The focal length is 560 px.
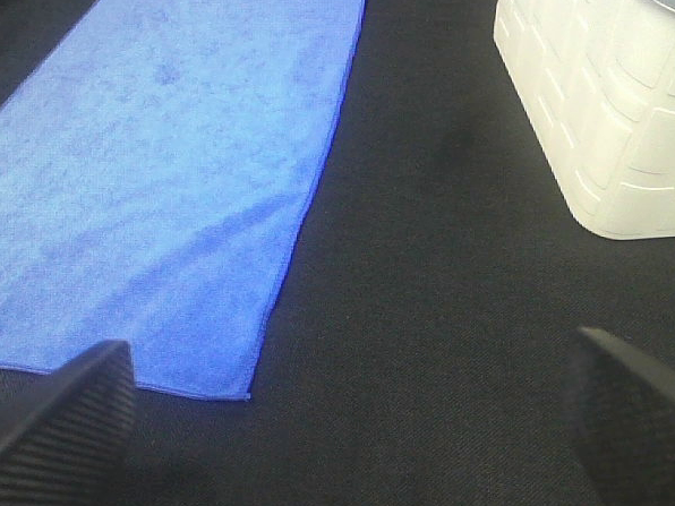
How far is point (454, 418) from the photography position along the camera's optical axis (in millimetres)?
365

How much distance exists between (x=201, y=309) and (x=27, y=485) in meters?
0.335

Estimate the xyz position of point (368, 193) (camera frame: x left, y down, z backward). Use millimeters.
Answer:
(-27, -51, -479)

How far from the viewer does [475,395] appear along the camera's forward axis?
0.373m

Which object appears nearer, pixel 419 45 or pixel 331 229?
pixel 331 229

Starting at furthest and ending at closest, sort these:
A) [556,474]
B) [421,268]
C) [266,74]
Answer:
[266,74] > [421,268] > [556,474]

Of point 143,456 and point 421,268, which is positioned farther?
point 421,268

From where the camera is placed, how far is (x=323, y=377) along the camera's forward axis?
0.383m

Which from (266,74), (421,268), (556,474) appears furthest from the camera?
(266,74)

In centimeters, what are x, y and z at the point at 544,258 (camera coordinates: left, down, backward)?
(-15.9, 0.4, -43.6)

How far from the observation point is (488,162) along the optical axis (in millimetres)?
498

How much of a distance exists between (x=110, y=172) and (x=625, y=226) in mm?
425

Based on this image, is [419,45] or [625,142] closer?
[625,142]

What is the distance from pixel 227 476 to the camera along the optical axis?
34.7 centimetres

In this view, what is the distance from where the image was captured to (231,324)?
40.7 cm

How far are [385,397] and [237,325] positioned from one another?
0.380 feet

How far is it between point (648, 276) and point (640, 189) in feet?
0.233

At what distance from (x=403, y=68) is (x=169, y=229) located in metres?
0.293

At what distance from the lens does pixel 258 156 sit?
50.7 centimetres

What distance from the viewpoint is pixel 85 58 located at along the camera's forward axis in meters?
0.597

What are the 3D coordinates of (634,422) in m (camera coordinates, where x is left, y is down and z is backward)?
(-0.049, 0.028, -0.096)

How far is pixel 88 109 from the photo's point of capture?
0.549 meters

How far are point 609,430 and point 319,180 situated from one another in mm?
401
